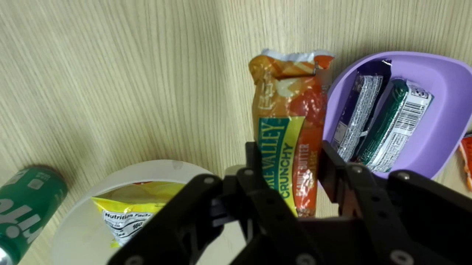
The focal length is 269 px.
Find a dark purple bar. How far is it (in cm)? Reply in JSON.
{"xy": [359, 109], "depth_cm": 29.0}
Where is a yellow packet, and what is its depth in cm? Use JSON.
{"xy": [127, 211], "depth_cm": 24.2}
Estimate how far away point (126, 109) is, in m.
0.289
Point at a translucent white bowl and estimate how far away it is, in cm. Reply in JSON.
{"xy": [158, 165], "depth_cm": 25.9}
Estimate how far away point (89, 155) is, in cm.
30.8
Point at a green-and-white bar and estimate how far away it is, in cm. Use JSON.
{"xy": [400, 125], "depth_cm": 30.5}
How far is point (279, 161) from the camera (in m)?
0.150
